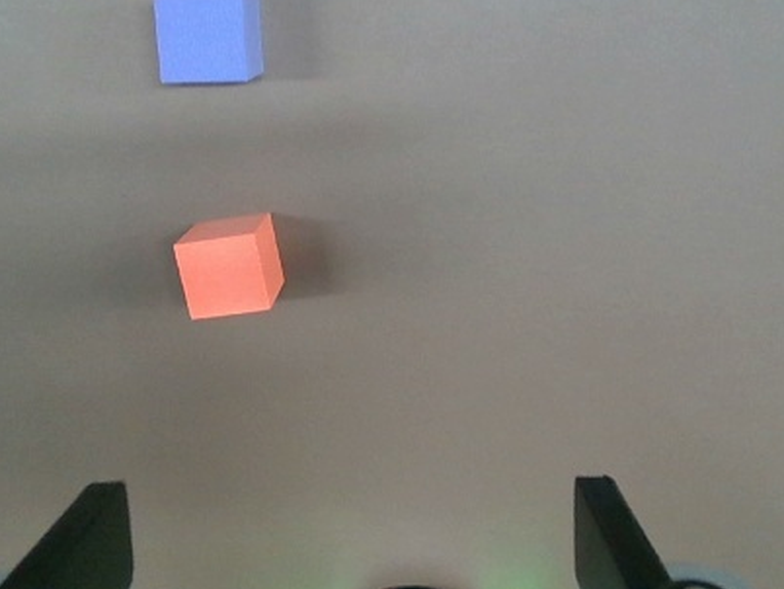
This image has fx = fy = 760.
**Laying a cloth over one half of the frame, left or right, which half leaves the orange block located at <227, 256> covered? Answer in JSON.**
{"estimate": "left"}

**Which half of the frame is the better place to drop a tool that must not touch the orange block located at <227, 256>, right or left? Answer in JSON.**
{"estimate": "right"}

